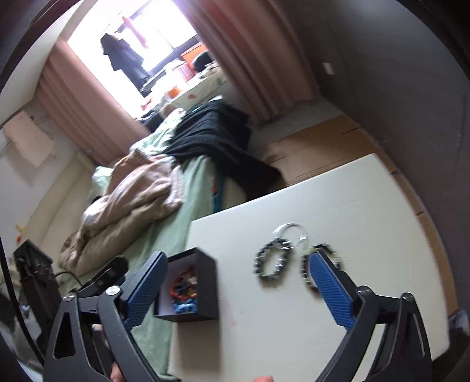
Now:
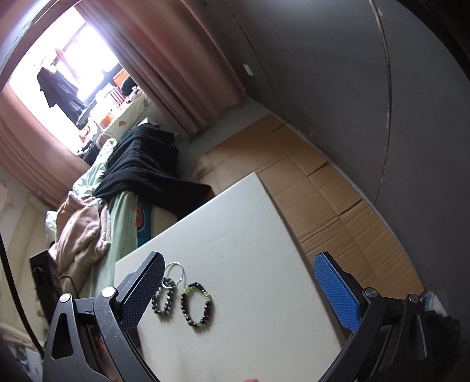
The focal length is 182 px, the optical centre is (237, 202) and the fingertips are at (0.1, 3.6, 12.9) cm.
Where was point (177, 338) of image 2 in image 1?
[286, 306]
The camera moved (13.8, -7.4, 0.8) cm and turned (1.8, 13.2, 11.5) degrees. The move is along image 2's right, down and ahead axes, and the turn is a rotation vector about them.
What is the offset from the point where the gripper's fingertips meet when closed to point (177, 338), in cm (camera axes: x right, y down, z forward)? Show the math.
Match in image 1: (286, 306)
Lens distortion: too large to triangulate
Depth: about 21.3 cm
Right of the camera: about -9.3 cm
Down from the camera: about 21.2 cm
From the fingertips = (right, down, depth) - fingertips = (-9.3, 21.2, 21.3) - (0.1, 3.6, 12.9) = (-9.4, 17.6, 8.4) cm
Is that point where the fingertips would close? no
